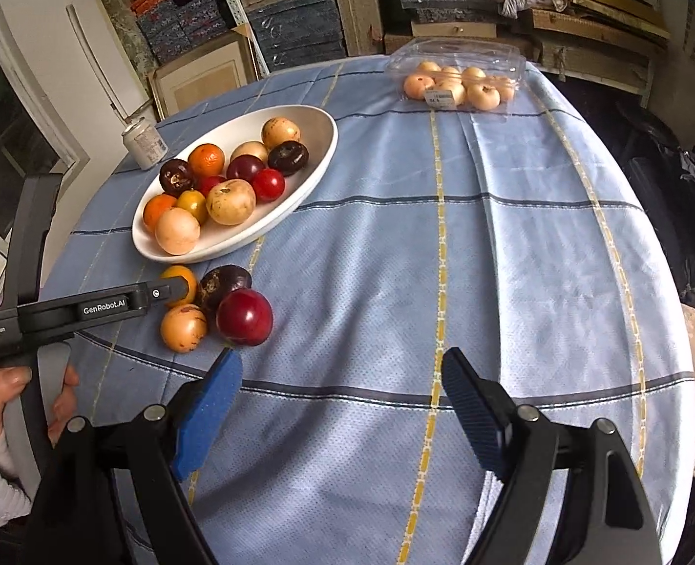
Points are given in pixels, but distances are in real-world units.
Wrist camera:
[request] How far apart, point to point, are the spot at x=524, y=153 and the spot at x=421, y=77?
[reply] 17.8 centimetres
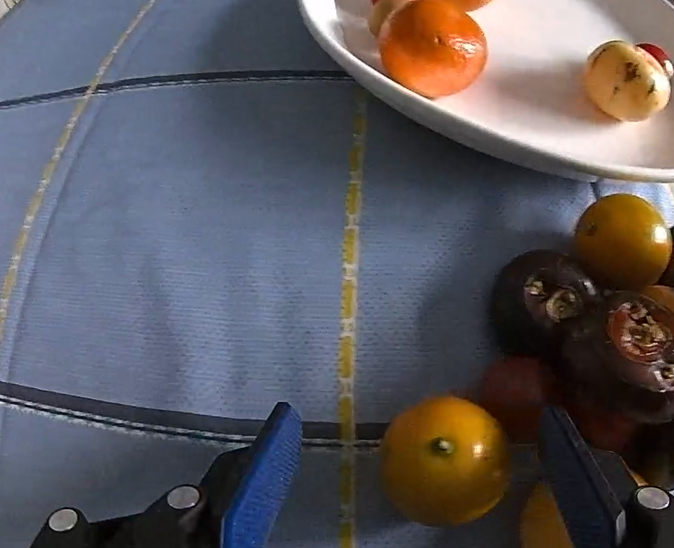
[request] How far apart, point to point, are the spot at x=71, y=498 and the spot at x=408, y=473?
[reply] 12.4 centimetres
